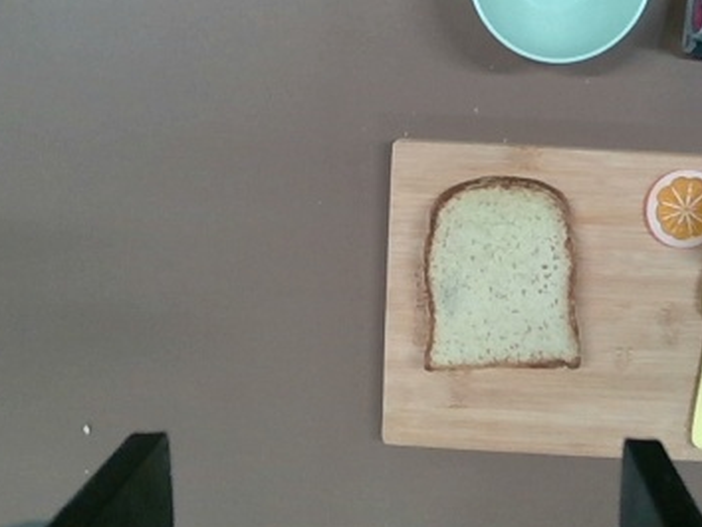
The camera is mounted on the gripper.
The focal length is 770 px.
In this image, the depth of the cutting board at 639,288 is roughly 0.57 metres.
The bread is roughly 0.11 metres across.
The range from the camera to the bread is 0.57 metres.
